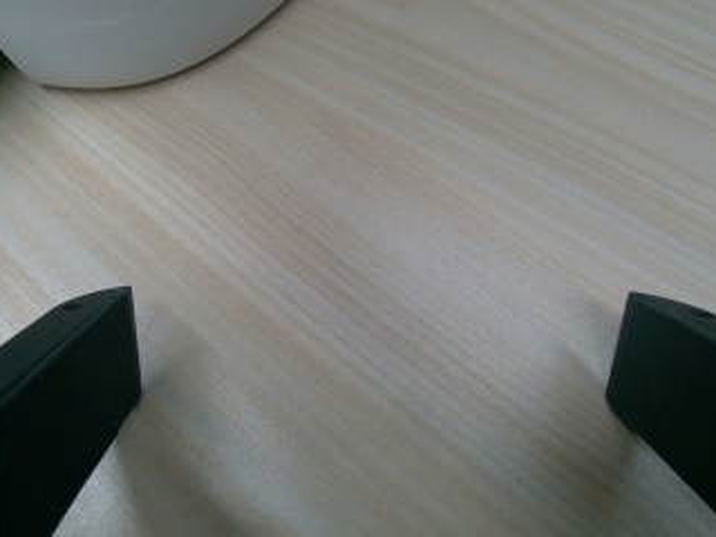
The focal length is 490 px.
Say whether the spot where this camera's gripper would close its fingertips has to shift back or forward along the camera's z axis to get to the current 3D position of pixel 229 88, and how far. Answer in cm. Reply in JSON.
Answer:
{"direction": "forward", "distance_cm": 2.6}

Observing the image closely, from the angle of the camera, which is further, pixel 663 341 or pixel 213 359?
pixel 213 359

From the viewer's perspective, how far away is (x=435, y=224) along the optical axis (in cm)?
12.3

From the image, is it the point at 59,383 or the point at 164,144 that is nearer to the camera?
the point at 59,383

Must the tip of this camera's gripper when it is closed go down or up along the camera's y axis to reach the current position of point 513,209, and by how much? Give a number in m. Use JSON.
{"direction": "up", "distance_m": 0.022}

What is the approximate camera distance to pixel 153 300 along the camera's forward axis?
0.111 meters

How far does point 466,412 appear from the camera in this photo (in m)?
0.104

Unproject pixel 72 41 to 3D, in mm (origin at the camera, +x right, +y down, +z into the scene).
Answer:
(-69, -55, 112)

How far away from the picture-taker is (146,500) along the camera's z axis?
0.306 feet

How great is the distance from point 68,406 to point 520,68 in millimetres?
145

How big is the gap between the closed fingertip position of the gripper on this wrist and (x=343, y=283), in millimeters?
6

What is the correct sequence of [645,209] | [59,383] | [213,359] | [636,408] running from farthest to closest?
1. [645,209]
2. [213,359]
3. [636,408]
4. [59,383]

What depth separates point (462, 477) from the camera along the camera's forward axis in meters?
0.099

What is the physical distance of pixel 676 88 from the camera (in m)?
0.147

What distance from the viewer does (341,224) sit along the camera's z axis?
4.81 inches

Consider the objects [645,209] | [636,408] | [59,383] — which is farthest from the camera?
[645,209]

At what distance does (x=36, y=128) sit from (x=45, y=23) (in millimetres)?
34

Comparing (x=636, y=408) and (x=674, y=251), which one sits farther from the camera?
(x=674, y=251)

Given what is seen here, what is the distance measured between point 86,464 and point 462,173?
0.348 feet

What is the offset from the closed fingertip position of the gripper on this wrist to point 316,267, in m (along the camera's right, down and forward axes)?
(-0.011, -0.007, 0.004)

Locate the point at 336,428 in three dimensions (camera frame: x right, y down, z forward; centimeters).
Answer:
(-0.5, 3.3, 10.1)

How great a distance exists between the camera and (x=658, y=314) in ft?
0.258

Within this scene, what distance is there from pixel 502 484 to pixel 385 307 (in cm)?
4.3

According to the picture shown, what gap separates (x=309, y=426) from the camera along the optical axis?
10.1 centimetres

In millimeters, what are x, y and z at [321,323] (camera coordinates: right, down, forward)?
(-9, 12, 111)

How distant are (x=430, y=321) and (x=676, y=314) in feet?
0.157

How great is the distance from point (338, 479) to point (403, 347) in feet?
0.101
